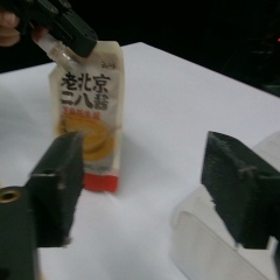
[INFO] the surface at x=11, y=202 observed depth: 6 cm
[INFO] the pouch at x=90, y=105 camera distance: 25 cm
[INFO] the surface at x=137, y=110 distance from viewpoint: 45 cm
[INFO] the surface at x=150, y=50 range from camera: 69 cm
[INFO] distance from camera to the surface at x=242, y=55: 167 cm
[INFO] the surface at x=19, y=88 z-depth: 49 cm
